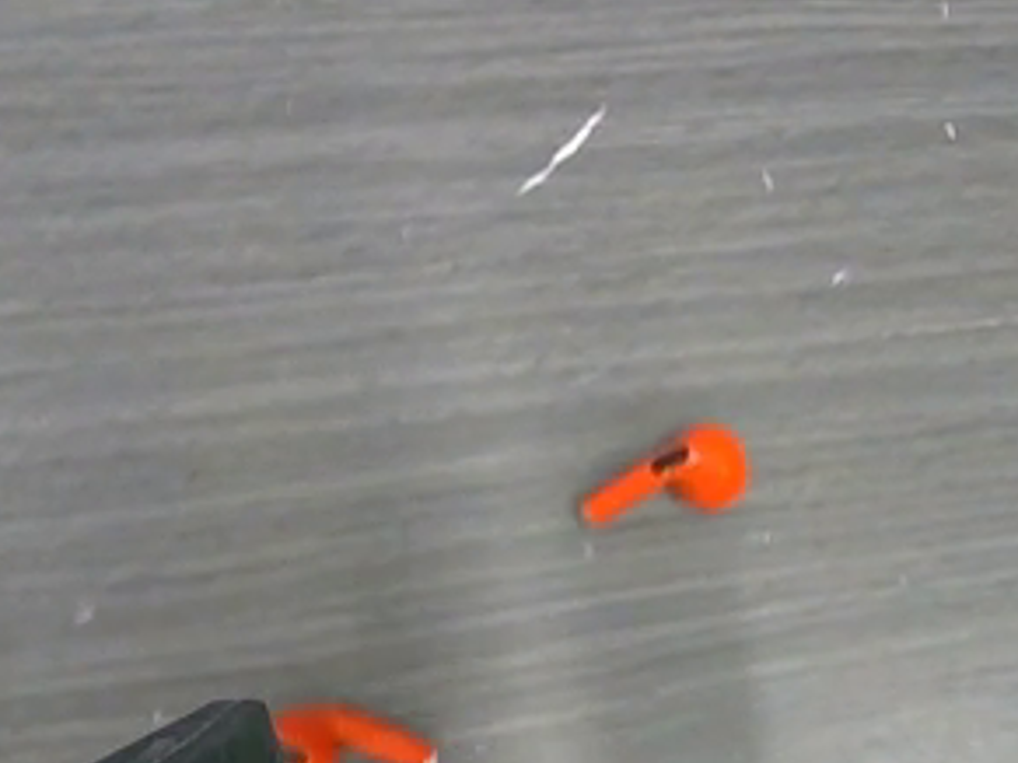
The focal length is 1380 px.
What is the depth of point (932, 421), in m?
0.283
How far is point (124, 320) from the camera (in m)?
0.252
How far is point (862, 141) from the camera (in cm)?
28.6
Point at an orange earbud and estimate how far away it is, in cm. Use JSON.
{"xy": [708, 470], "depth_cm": 26.0}
